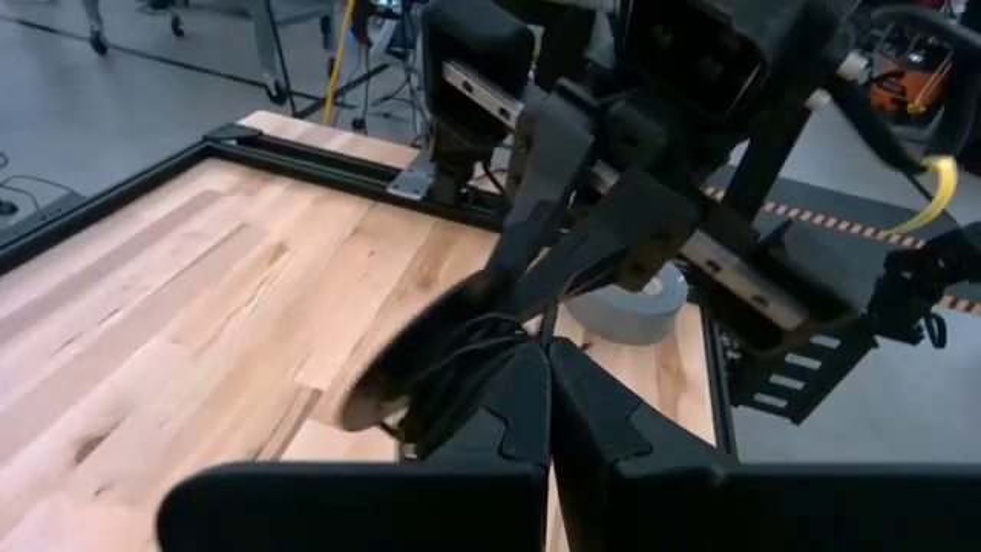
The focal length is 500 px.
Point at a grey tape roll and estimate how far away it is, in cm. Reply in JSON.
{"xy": [629, 316], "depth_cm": 55.0}
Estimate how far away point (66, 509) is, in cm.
35.4
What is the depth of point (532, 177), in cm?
17.6
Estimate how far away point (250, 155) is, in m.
0.736
